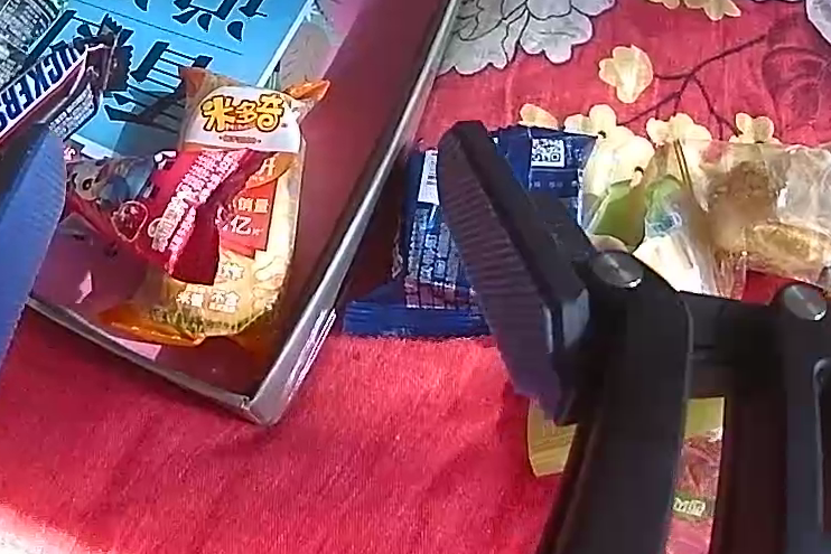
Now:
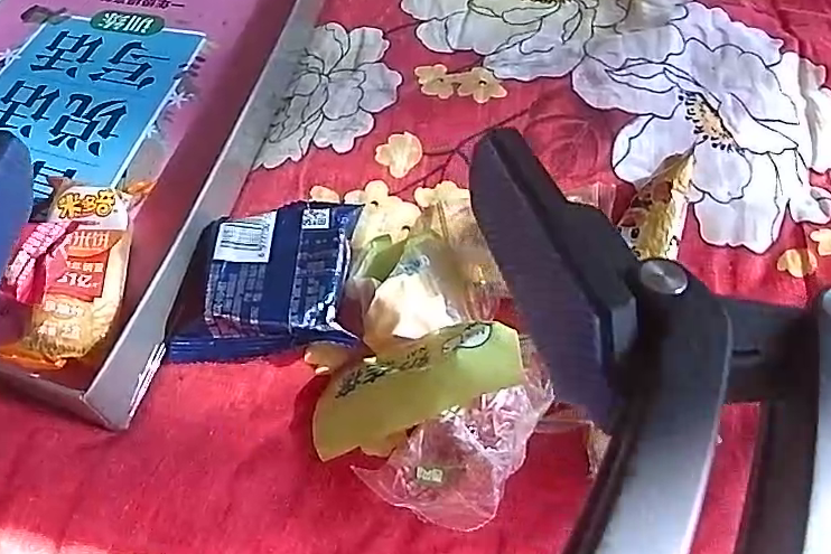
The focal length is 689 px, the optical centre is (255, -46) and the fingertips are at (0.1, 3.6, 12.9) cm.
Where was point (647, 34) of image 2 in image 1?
out of view
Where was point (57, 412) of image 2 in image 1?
[183, 396]
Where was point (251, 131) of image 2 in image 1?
[448, 24]
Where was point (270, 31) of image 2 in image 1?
out of view
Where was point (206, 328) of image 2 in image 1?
[401, 295]
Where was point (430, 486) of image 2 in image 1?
[685, 520]
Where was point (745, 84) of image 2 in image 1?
out of view
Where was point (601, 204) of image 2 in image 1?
out of view
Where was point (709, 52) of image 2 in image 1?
out of view
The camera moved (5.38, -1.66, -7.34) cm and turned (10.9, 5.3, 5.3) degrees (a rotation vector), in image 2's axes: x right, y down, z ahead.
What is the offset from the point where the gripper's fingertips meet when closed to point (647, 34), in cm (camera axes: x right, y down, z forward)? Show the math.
Same point in image 1: out of view, so can't triangulate
Estimated depth ≈ 30.1 cm
Right of the camera ≈ 19.5 cm
Down from the camera ≈ 4.0 cm
From the fingertips = (right, down, depth) - fingertips = (19.5, 4.0, 30.1) - (0.1, 3.6, 12.9) = (19.4, 0.4, 17.2) cm
Between the fingers? no
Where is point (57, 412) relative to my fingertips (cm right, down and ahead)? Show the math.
Same point in image 1: (183, 396)
Lens distortion: too large to triangulate
Estimated depth ≈ 21.1 cm
Right of the camera ≈ -7.5 cm
Down from the camera ≈ 17.4 cm
From the fingertips = (right, down, depth) - fingertips = (-7.5, 17.4, 21.1) - (0.1, 3.6, 12.9) = (-7.6, 13.8, 8.2) cm
Between the fingers? no
